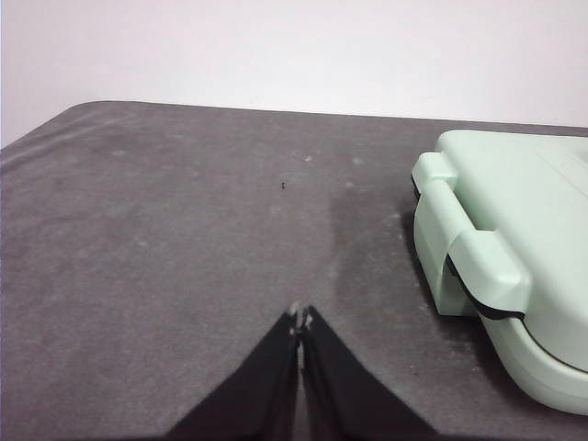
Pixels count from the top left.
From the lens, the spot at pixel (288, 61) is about 66.6 centimeters away.
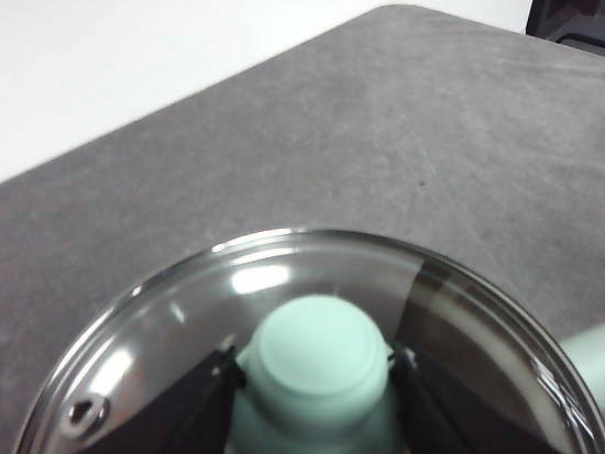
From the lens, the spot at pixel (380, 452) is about 11.0 centimeters away.
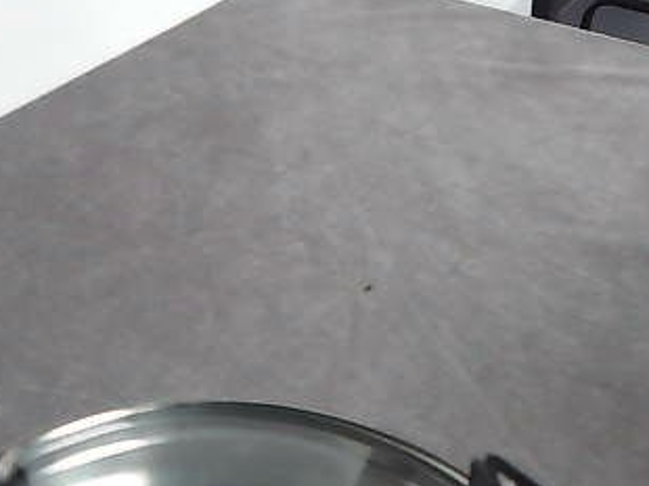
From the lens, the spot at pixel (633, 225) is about 55.3 centimeters away.
